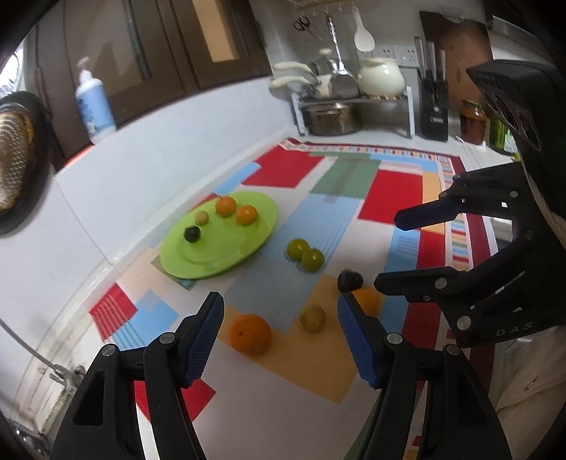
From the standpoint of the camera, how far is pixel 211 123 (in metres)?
0.446

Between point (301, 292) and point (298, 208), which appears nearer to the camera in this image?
point (301, 292)

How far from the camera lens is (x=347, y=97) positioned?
0.553m

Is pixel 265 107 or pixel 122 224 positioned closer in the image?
pixel 122 224

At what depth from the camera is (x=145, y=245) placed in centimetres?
36.5

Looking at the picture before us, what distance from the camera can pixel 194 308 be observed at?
0.847ft

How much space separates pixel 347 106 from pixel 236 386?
0.741 metres

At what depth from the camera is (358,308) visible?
0.096 metres

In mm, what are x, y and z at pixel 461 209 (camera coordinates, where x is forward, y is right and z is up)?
(118, 133, 23)

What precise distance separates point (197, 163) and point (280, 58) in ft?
1.770

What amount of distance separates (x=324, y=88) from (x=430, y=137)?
371mm

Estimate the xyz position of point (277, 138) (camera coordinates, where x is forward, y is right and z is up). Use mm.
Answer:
(637, -11, 324)

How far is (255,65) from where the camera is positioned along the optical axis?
0.568 metres

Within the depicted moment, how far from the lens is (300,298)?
9.23 inches

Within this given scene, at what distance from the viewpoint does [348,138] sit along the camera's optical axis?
61.8cm

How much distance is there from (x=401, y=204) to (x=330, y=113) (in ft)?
1.456

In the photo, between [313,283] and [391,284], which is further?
[313,283]
